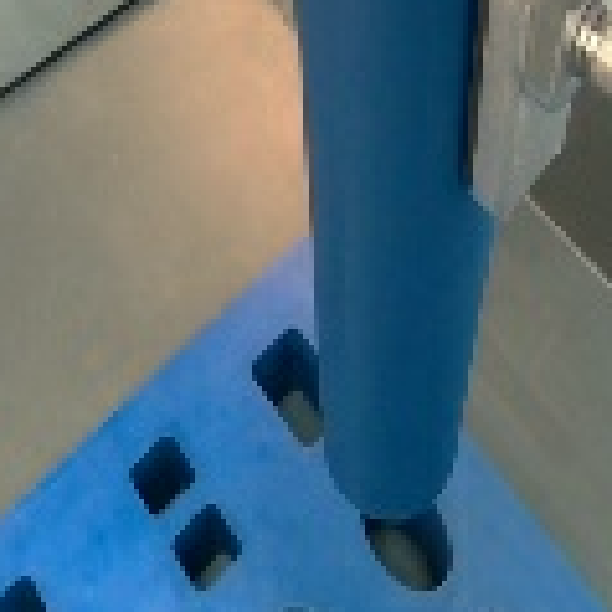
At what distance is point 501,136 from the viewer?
4.78 inches

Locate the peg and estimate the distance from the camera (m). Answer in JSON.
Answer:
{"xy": [388, 198], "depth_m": 0.138}

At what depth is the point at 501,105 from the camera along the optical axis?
11.8 centimetres

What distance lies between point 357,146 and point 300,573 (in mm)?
235

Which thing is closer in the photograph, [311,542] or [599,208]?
[311,542]

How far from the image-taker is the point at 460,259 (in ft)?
0.494

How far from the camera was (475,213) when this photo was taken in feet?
0.470

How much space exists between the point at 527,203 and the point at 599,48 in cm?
38.6

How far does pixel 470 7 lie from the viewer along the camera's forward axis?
11.2 centimetres

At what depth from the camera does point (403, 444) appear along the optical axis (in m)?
0.193

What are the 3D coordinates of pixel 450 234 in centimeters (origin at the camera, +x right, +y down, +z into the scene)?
(2.6, -1.0, 14.4)

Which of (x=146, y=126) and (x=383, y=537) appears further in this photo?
(x=146, y=126)

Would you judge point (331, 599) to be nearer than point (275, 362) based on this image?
Yes

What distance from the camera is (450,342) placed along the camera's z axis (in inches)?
6.63

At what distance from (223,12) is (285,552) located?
1.039 ft

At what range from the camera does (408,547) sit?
393 mm

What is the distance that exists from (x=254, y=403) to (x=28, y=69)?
0.872 ft

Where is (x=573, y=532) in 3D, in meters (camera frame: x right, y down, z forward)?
(0.134, 0.085, 0.397)
